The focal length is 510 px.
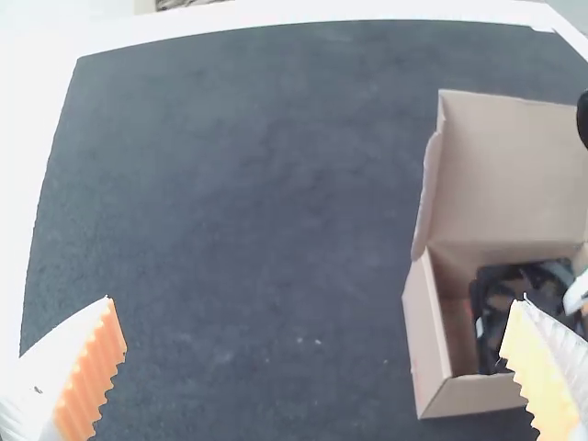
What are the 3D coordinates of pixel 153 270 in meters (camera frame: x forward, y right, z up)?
(0.493, -0.166, -0.041)

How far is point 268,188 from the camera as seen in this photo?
0.57 m

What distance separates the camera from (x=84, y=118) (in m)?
0.66

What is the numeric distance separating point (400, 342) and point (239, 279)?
166 mm

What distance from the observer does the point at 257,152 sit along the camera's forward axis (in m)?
0.61

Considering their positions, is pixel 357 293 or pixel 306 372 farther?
pixel 357 293

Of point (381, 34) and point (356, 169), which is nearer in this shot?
point (356, 169)

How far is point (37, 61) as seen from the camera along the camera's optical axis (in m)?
0.80

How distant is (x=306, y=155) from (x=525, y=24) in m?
0.70

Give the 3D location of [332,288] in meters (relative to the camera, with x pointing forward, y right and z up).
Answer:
(0.489, 0.015, -0.057)

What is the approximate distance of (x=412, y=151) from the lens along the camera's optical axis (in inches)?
24.77

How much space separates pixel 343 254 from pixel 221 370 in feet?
0.57

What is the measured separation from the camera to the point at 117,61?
30.31 inches

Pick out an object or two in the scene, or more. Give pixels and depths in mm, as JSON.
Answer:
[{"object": "mat", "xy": [240, 184], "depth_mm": 578}]

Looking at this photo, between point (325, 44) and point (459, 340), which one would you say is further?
point (325, 44)

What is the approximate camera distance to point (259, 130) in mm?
645

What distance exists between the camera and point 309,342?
449 millimetres

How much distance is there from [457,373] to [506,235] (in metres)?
0.13
